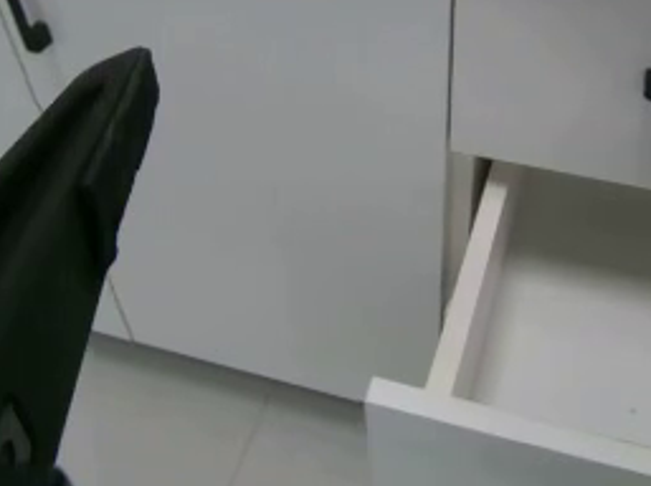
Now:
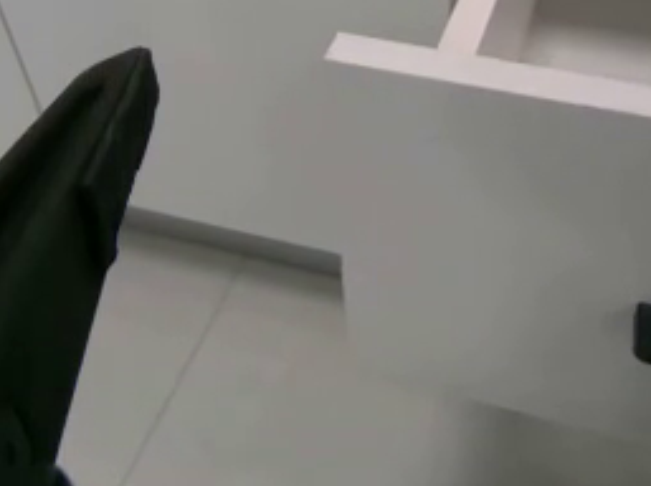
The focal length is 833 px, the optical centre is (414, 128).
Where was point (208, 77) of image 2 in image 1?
[255, 281]
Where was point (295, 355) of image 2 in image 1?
[320, 473]
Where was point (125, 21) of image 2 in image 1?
[190, 242]
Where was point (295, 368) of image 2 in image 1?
[320, 484]
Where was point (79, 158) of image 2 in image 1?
on the gripper
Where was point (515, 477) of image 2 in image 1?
out of view
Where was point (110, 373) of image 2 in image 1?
out of view
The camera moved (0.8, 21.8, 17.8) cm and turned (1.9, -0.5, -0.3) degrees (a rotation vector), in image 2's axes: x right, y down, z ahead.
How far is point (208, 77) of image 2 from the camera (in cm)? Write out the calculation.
Match in image 1: (255, 281)
Lens distortion: small
Without the rotation = (255, 281) rotated by (-1.9, 0.5, 0.3) degrees = (261, 309)
Disparity in y = 309 - 77 = 232 px
Pixels from centre = 309 - 128 = 181 px
Depth = (focal length * move down - pixels from centre * move ahead) / disparity = (833 * 21.8 - 181 * 17.8) / 232 = (18159.4 - 3221.8) / 232 = 14937.6 / 232 = 64.4 cm
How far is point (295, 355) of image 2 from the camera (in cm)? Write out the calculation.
Match in image 1: (320, 473)
Lens distortion: small
Without the rotation = (320, 473) rotated by (-1.9, 0.5, 0.3) degrees = (324, 505)
Disparity in y = 505 - 355 = 150 px
Pixels from centre = 505 - 128 = 377 px
Depth = (focal length * move down - pixels from centre * move ahead) / disparity = (833 * 21.8 - 377 * 17.8) / 150 = (18159.4 - 6710.6) / 150 = 11448.8 / 150 = 76.3 cm
